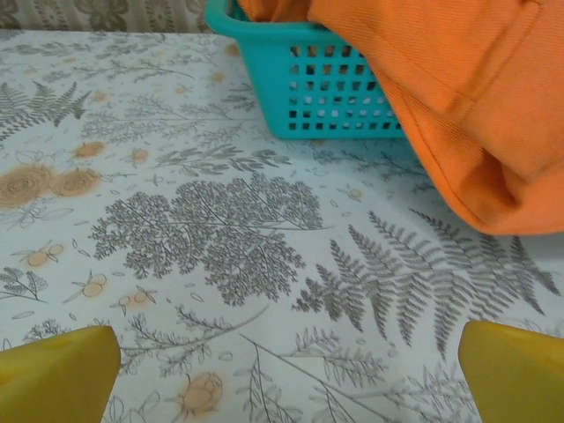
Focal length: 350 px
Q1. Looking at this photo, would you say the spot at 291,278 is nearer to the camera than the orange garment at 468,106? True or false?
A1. False

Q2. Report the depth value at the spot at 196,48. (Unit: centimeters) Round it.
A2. 40

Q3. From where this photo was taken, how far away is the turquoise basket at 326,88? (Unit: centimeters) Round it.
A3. 24

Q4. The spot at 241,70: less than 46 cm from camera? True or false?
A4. True

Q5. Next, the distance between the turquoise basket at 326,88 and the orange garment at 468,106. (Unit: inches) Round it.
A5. 4

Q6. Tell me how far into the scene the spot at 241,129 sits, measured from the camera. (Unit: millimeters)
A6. 300

